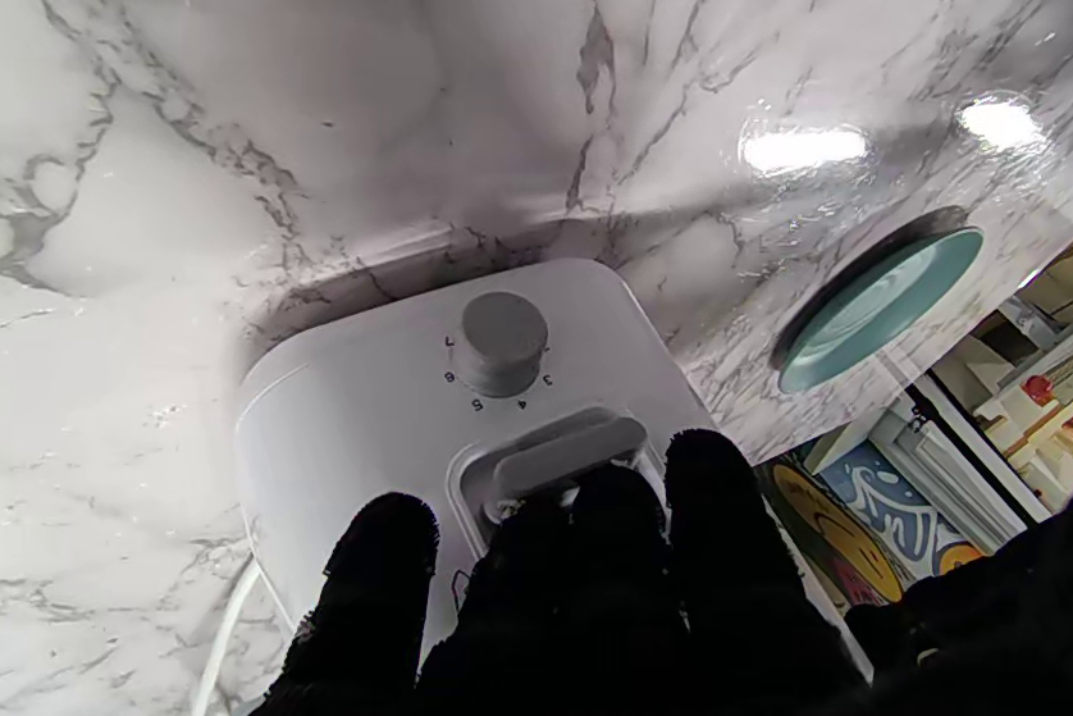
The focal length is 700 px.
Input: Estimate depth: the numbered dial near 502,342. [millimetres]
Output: 192
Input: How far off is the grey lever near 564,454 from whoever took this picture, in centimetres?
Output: 18.4
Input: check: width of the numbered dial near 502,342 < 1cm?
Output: No.
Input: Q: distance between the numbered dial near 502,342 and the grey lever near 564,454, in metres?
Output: 0.034
